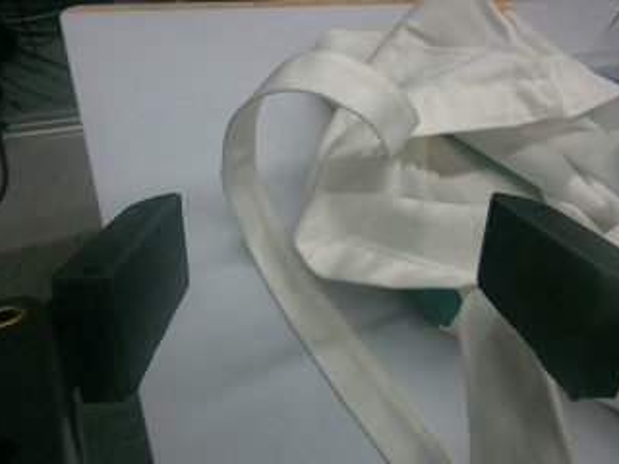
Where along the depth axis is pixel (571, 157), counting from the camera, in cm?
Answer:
Around 30.6 cm.
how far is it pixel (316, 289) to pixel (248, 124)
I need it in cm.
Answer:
Roughly 9.1 cm in a straight line.
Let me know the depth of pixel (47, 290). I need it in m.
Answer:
0.892 m, roughly.
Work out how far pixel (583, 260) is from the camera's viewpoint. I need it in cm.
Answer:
It's roughly 7.5 cm from the lens.
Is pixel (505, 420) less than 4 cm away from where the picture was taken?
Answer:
No
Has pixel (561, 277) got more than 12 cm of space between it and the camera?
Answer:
No
